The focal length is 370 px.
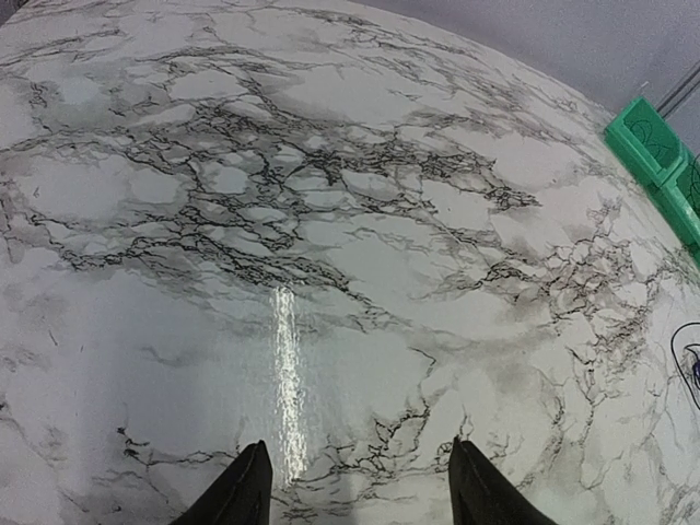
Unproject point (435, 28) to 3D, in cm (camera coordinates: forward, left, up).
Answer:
(42.9, -10.9, 33.3)

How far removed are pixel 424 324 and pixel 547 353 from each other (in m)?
0.095

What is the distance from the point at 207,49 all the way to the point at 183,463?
0.993 ft

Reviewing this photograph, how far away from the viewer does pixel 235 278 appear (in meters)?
0.178

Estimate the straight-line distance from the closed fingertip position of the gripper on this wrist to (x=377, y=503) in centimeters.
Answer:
7.7

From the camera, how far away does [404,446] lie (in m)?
0.164

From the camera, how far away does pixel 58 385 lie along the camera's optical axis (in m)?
0.123

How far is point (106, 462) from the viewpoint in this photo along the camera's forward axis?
11.7cm

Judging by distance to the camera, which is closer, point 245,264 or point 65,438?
point 65,438

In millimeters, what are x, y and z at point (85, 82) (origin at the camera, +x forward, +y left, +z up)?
(203, 206, 142)

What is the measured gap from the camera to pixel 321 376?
0.169 metres

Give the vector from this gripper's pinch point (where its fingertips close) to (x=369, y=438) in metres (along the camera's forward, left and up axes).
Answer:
(0.069, -0.005, -0.026)

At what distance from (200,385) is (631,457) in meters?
0.299

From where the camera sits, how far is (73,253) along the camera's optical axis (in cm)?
15.2

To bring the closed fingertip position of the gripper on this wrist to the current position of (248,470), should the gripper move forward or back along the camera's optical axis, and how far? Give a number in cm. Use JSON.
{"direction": "back", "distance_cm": 1.8}

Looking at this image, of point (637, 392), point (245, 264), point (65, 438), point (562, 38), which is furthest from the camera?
point (562, 38)

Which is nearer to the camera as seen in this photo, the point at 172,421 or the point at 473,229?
the point at 172,421

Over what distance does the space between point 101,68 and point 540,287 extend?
1.248ft

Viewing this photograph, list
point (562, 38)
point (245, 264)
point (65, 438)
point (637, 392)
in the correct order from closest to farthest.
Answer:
point (65, 438) → point (245, 264) → point (637, 392) → point (562, 38)

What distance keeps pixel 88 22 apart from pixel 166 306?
12.59 inches

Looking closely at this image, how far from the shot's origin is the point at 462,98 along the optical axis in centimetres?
34.1

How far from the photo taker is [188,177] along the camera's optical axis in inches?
7.70

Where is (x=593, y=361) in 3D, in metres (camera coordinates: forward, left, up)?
(0.232, -0.177, -0.069)

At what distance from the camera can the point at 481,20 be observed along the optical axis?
0.451 metres

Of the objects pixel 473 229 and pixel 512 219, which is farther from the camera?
pixel 512 219

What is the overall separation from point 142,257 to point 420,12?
1.625ft

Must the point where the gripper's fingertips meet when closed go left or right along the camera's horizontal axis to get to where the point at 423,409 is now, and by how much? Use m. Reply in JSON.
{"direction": "right", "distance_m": 0.033}
